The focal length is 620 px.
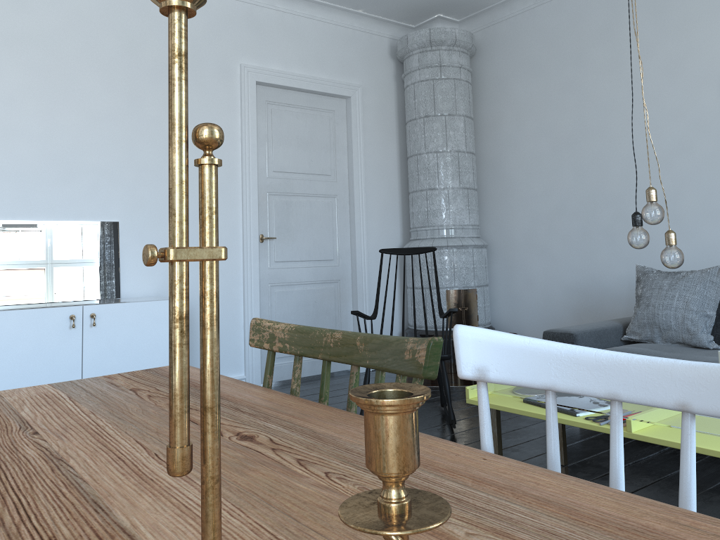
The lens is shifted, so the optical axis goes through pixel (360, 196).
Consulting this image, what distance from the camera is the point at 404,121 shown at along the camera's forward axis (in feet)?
19.0

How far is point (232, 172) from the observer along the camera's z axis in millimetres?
4665

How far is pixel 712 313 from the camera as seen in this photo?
3.42m

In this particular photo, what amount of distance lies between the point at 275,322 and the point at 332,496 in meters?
0.55

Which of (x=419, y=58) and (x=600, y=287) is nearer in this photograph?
(x=600, y=287)

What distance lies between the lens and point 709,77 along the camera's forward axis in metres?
4.05

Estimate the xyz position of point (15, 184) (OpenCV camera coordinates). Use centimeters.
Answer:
(-210, -7, 378)

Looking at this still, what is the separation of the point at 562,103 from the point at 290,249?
96.8 inches

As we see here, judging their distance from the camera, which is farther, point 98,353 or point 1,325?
point 98,353

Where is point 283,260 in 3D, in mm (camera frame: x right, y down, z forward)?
(-605, 510, 4910)

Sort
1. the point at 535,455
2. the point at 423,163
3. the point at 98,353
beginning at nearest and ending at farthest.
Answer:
1. the point at 535,455
2. the point at 98,353
3. the point at 423,163

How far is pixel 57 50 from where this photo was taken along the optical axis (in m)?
4.00

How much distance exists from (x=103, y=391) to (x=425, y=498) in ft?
3.20

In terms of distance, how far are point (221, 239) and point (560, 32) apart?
3.12 m

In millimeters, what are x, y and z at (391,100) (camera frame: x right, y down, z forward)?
(295, -886, 5717)

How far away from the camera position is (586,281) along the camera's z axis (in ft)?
15.4

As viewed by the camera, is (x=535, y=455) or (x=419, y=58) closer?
(x=535, y=455)

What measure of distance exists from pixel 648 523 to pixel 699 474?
2.56m

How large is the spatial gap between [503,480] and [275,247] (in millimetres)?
4386

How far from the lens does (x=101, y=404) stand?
966 millimetres

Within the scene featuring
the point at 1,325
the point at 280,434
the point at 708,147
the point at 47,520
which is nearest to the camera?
the point at 47,520

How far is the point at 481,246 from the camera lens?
524cm

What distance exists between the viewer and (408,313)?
5358mm
